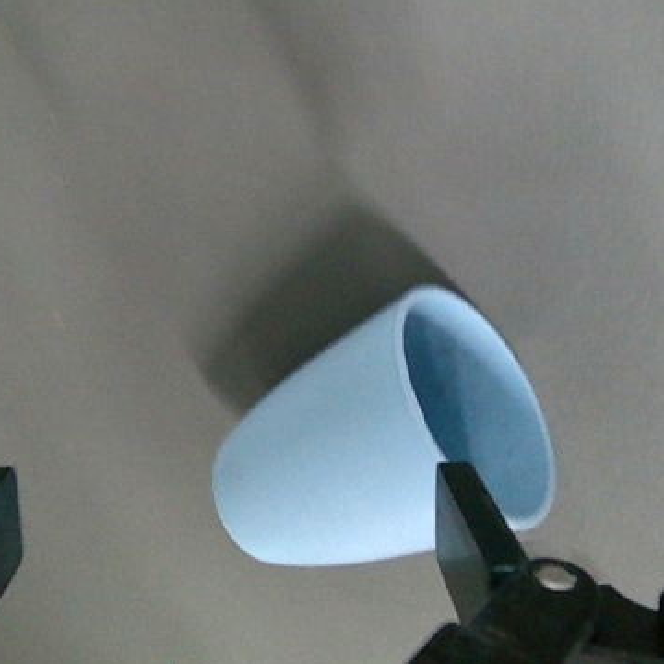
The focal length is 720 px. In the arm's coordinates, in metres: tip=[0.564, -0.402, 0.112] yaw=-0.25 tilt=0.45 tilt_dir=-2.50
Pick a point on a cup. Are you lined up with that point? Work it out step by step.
Cup: at (366, 438)
Going straight down, the gripper lands at: (335, 282)
Gap right in the image ≈ 0.022 m
Gap up in the image ≈ -0.015 m
Image right, in the arm's axes = (cos(yaw), sin(yaw)) = (cos(-0.25), sin(-0.25)) = (0.969, -0.247)
Image up, in the arm's axes = (-sin(yaw), cos(yaw)) = (0.247, 0.969)
Move = gap right × image right + gap up × image up = 0.022 × (0.969, -0.247) + (-0.015) × (0.247, 0.969) = (0.018, -0.020) m
Goal = tip + move = (0.564, -0.402) + (0.018, -0.020) = (0.582, -0.422) m
Length of the move = √(0.018² + (-0.020)²) = 0.027 m
Lined up (within 0.02 m)? 0.027 ≥ 0.02, so no
